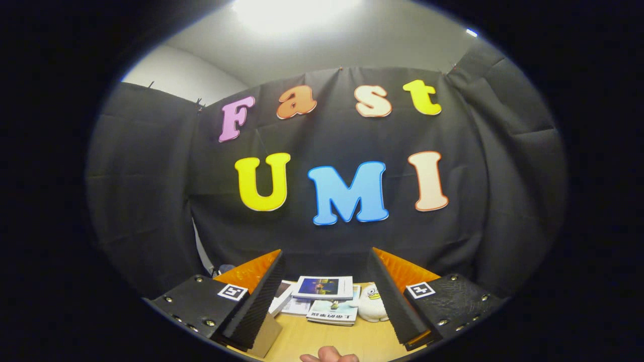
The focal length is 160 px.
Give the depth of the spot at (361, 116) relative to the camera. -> around 776mm
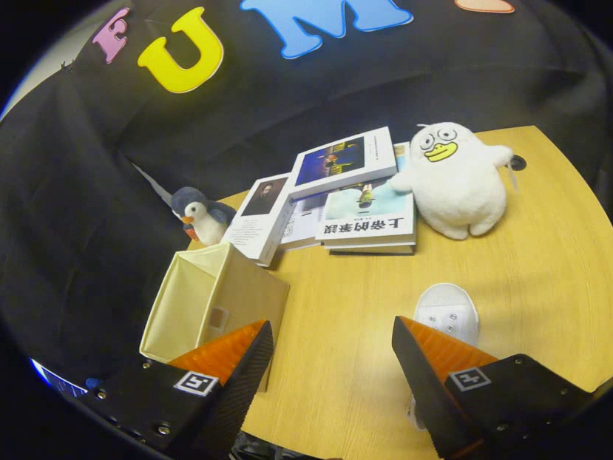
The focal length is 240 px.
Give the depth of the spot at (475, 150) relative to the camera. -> around 266mm
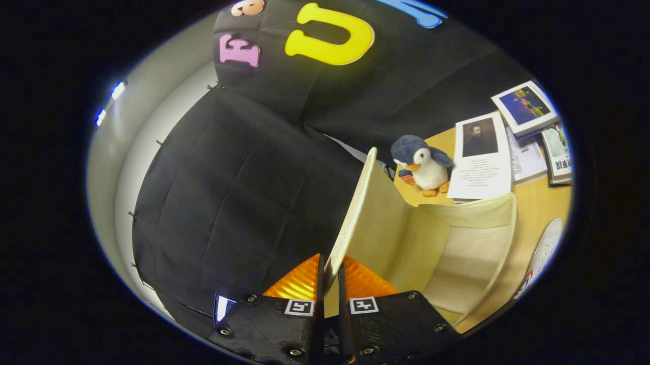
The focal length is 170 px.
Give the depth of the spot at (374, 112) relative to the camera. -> around 700mm
